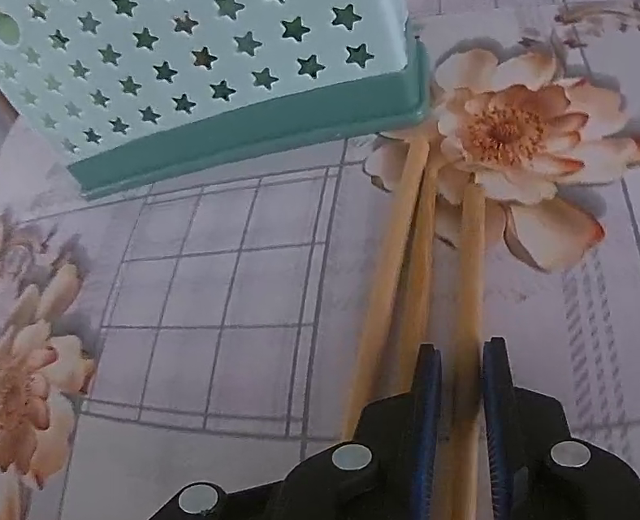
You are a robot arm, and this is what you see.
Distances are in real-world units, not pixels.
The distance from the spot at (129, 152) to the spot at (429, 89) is 0.14 metres.
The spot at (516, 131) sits 0.17 metres from the camera.
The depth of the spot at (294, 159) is 0.20 metres.
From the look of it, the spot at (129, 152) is 0.22 metres from the camera.
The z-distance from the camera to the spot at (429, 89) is 0.20 metres.
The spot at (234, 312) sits 0.17 metres from the camera.
